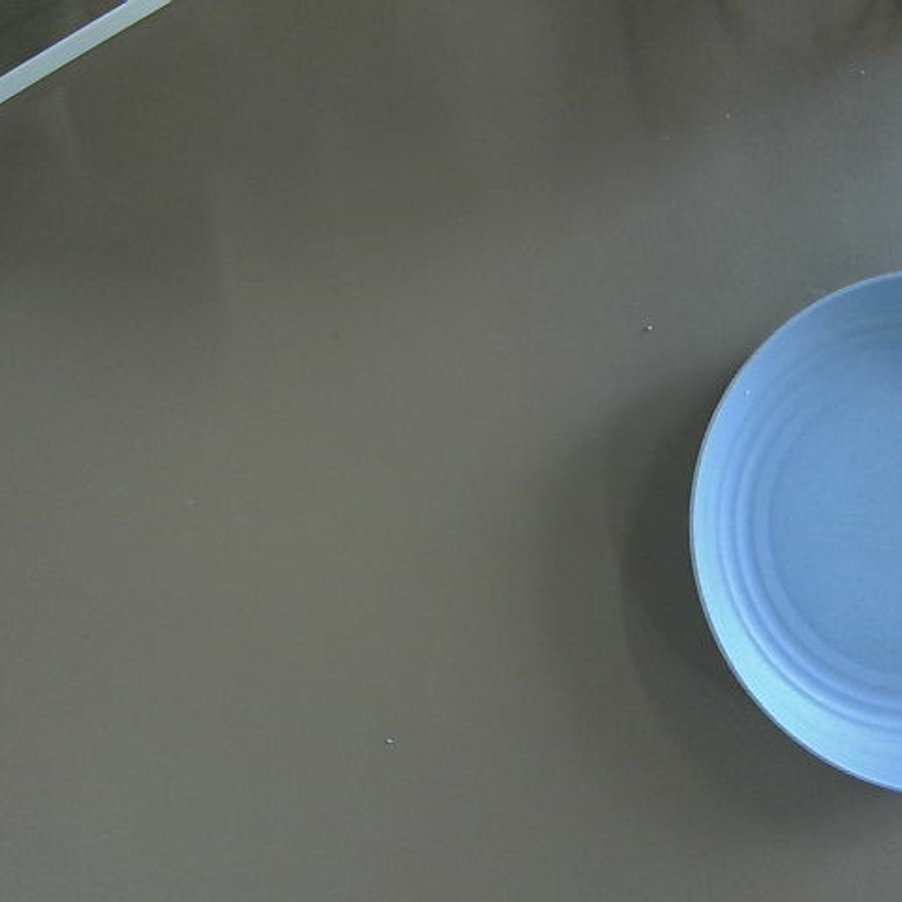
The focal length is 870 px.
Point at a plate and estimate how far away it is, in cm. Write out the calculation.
Location: (854, 512)
Edge pixels: (853, 286), (853, 773)
Span in the image = 773 - 286 = 487 px
Real span: about 21.0 cm
Distance from the camera = focal length * real span / span in the image = 870 * 21.0 / 487 = 37.5 cm
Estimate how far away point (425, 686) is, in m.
0.39
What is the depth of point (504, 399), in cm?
40.0
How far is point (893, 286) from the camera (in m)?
0.38
